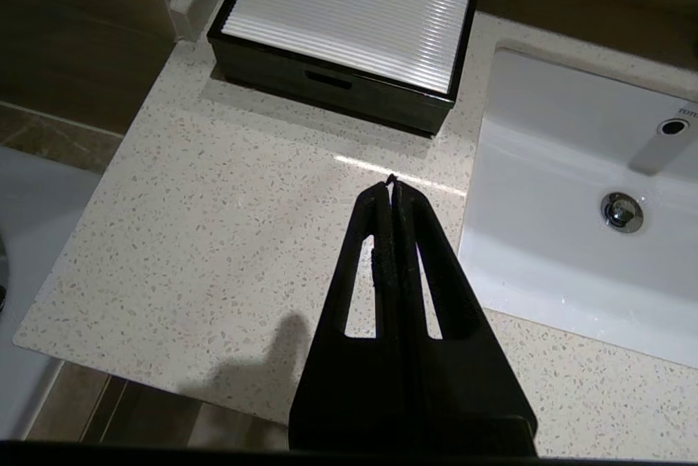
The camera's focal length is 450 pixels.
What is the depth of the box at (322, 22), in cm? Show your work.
Actual size ≈ 21.1 cm
Opposite edges: (223, 1), (465, 53)
Apparent size = √((465 − 223)² + (53 − 1)²) = 248 px
Depth = focal length × actual size ÷ apparent size = 450 × 21.1 ÷ 248 = 38.3 cm
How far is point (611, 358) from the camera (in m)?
0.369
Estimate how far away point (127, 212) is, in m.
0.379
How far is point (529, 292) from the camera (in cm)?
53.5
